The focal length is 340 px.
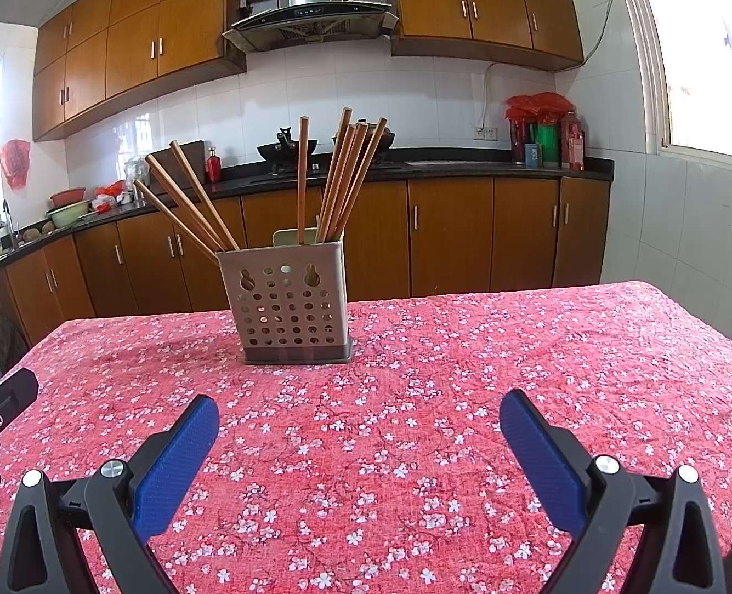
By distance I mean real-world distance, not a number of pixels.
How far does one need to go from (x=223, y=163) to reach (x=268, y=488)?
6.943 feet

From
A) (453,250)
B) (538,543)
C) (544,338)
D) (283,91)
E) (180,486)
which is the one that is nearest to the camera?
(180,486)

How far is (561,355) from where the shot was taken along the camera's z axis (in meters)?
0.366

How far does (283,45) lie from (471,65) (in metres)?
1.178

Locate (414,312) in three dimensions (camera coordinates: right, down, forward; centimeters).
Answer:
(7.1, 2.3, 49.2)

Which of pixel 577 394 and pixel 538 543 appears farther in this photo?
pixel 577 394

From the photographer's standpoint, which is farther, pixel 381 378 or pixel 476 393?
pixel 381 378

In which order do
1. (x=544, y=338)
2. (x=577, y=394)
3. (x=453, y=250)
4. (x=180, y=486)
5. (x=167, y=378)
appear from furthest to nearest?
(x=453, y=250) → (x=544, y=338) → (x=167, y=378) → (x=577, y=394) → (x=180, y=486)

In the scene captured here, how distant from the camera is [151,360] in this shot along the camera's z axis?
0.396 m

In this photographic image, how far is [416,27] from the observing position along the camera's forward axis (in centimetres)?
131.2

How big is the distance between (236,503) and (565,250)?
1.874m

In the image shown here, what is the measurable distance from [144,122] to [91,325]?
203.0 centimetres

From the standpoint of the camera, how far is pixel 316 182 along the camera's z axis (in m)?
1.448

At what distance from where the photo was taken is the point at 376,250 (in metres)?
1.581

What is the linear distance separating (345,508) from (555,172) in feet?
5.774

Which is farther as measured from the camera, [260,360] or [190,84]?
[190,84]

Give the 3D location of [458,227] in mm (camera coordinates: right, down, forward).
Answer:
(439, -330, 1552)

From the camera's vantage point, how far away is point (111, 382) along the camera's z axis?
343 millimetres

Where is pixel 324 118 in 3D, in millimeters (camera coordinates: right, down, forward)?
(-248, -1077, 1835)

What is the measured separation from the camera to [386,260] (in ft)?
5.260

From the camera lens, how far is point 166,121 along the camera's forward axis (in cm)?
175.5

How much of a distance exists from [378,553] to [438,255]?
4.961 feet

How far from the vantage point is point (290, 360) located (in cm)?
39.0
